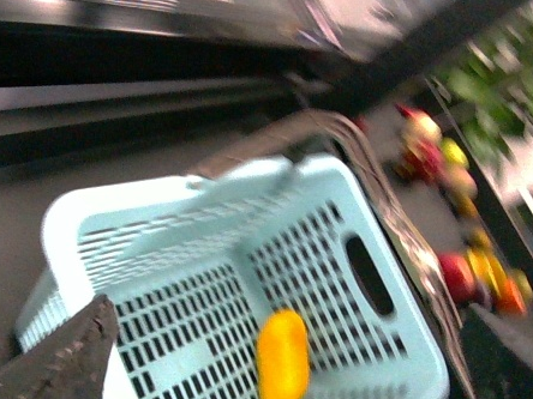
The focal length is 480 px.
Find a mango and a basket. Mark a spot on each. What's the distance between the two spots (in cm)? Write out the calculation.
Mango: at (283, 358), depth ≈ 55.6 cm
Basket: at (216, 279), depth ≈ 59.9 cm
Gap across the image ≈ 12.0 cm
Depth gap = 59.9 − 55.6 = 4.3 cm
Straight-line distance = √(gap across the image² + depth gap²) = √(12.0² + 4.3²) = 12.7 cm
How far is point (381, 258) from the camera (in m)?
0.51
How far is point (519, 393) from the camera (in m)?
0.08
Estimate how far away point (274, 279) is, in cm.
60.7
